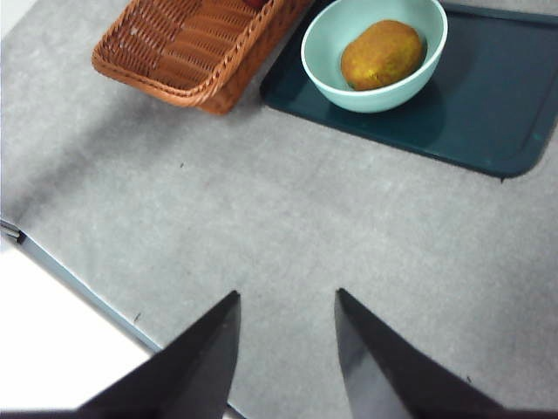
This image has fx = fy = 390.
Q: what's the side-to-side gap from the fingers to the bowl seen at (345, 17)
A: 56 millimetres to the right
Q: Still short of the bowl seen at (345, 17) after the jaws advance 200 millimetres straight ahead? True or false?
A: True
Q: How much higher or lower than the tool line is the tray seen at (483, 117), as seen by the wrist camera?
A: 24 millimetres up
